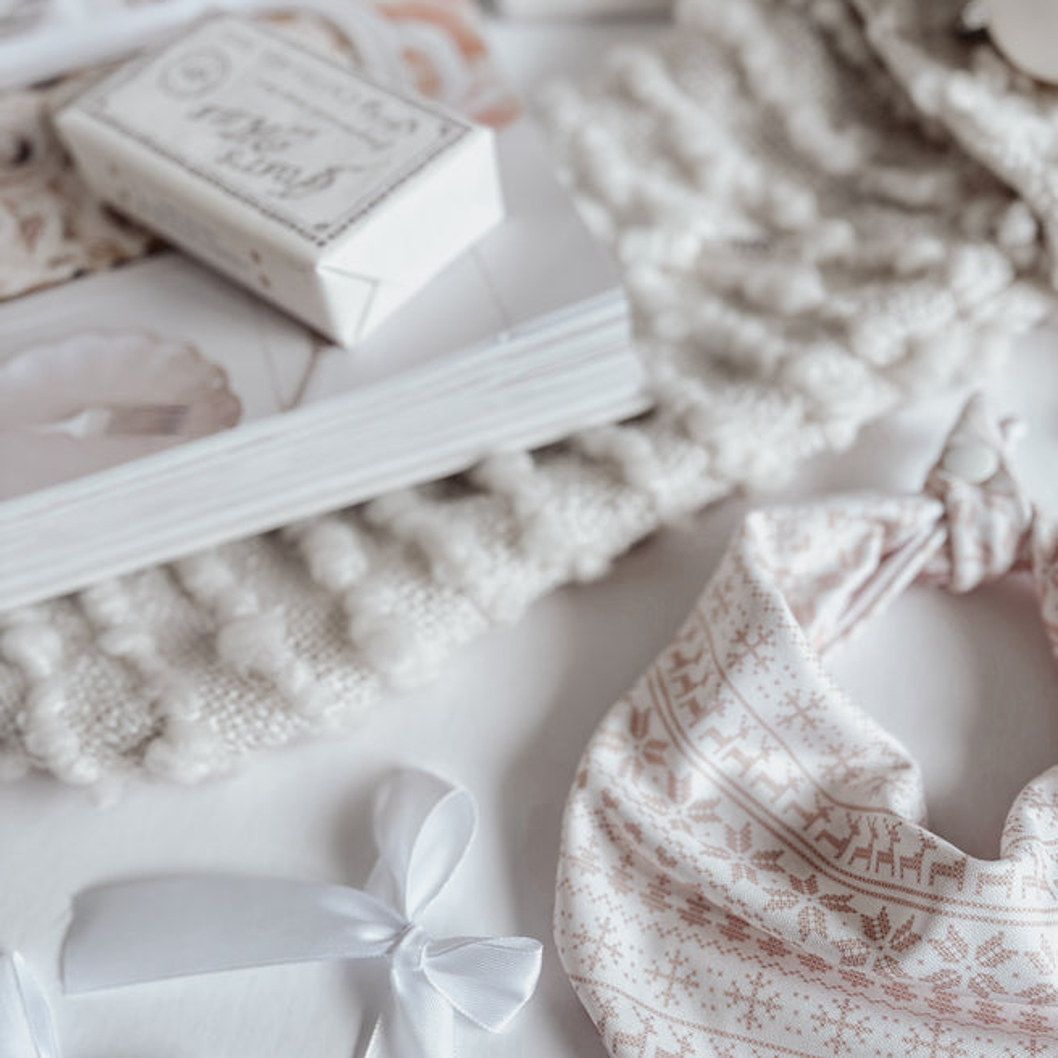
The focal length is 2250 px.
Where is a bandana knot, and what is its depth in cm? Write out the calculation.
Pixel: (979, 502)
Edges: (973, 589), (983, 399)
Size in the image = √((983 − 973)² + (589 − 399)²) = 190 px
True size ≈ 4.3 cm
Depth = focal length × true size / size in the image = 2250 × 4.3 / 190 = 50.9 cm
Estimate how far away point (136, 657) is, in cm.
50.9
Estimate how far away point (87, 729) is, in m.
0.50
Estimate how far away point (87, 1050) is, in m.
0.47
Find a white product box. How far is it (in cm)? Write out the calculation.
Pixel: (286, 171)
Edges: (73, 100), (479, 236)
Size in the image = √((479 − 73)² + (236 − 100)²) = 428 px
True size ≈ 9.8 cm
Depth = focal length × true size / size in the image = 2250 × 9.8 / 428 = 51.5 cm
